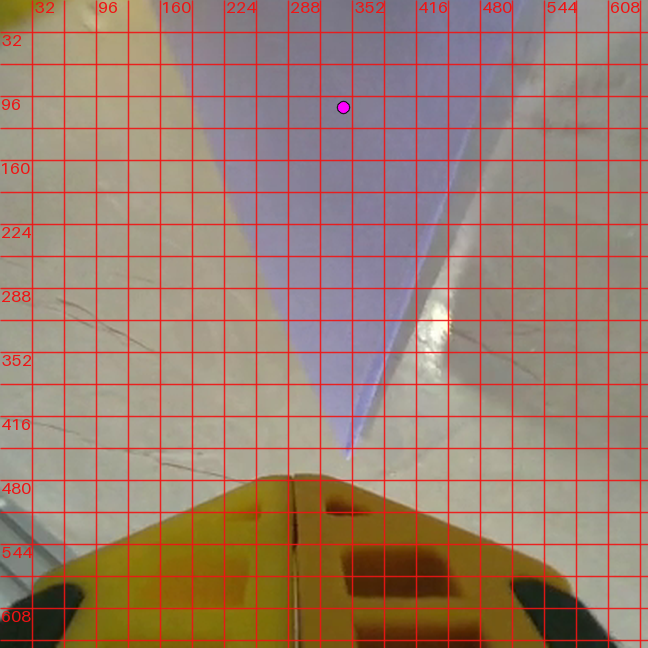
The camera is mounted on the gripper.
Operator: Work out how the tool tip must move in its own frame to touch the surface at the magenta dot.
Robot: 7 mm right, 49 mm up, 34 mm forward
